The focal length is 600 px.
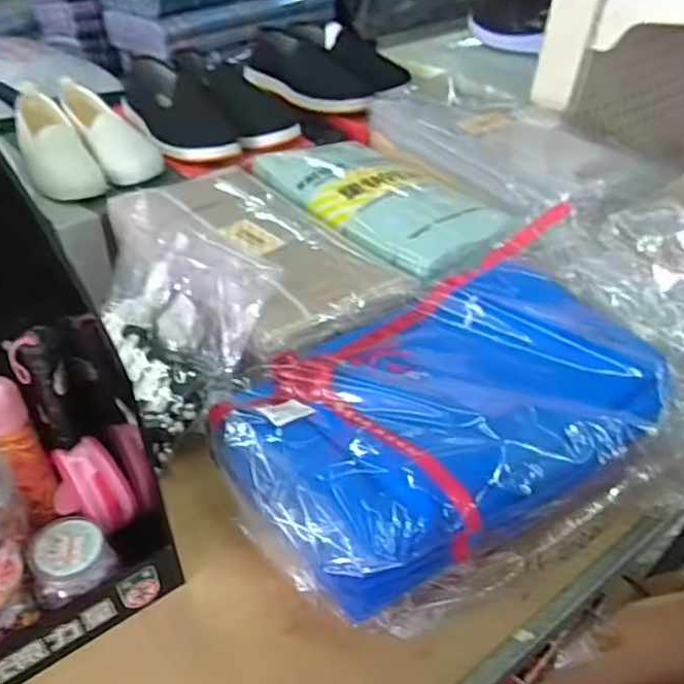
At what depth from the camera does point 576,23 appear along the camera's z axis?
89.5 centimetres

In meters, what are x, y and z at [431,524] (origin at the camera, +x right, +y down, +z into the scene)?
(0.055, 0.118, 0.375)

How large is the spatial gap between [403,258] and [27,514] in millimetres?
439

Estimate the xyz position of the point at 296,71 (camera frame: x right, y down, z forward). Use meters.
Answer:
(-0.083, -0.423, 1.070)

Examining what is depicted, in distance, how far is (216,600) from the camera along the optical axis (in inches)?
17.26

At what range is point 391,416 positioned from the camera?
1.441 feet

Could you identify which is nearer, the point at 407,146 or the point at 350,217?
the point at 350,217

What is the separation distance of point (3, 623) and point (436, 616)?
0.306 meters

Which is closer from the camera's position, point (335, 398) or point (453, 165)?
point (335, 398)

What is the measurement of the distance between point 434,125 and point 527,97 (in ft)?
0.620

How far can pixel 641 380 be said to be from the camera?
483 millimetres

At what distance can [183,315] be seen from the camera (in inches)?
23.23

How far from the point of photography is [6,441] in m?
0.424

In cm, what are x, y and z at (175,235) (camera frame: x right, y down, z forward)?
(-17.2, -10.3, 62.8)

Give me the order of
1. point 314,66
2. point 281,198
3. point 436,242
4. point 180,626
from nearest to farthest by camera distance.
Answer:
point 180,626 → point 436,242 → point 281,198 → point 314,66

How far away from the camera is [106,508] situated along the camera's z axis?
1.418 ft

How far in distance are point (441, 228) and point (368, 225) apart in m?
0.081

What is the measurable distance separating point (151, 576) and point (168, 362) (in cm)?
22.3

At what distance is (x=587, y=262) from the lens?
1.896 ft

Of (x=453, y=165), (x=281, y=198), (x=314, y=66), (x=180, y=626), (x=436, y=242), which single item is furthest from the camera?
(x=314, y=66)

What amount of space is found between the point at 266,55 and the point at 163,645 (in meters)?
0.952

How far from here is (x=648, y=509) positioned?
0.505 m

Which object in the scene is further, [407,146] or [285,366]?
[407,146]
